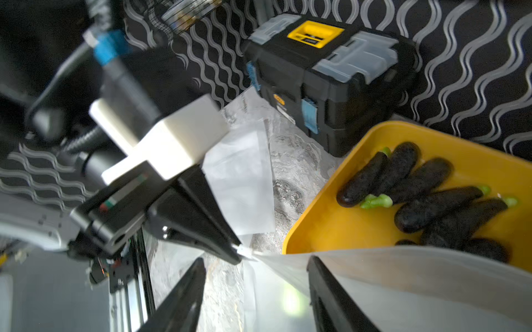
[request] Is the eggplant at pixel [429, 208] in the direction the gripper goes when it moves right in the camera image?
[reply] yes
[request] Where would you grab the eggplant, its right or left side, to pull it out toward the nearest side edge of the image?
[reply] right
